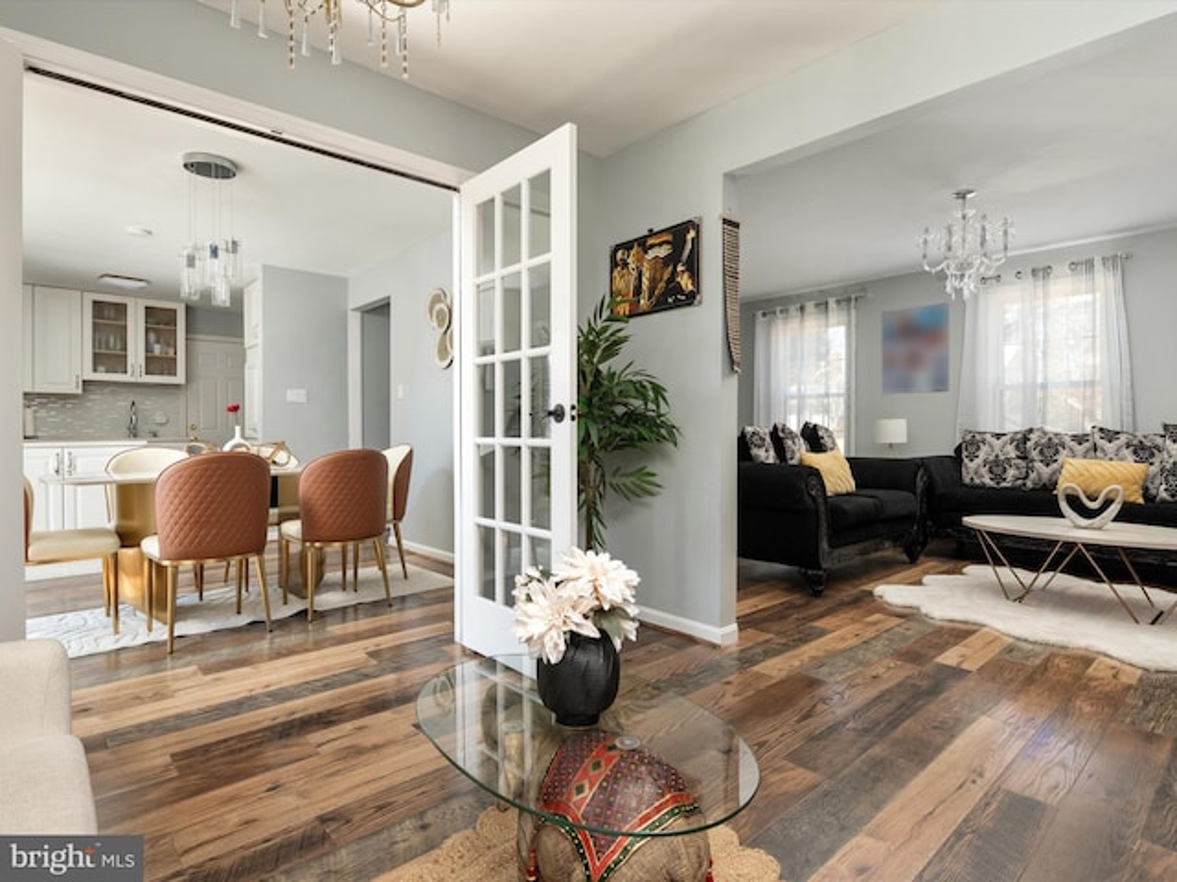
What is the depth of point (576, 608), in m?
1.32
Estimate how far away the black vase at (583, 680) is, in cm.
131.8
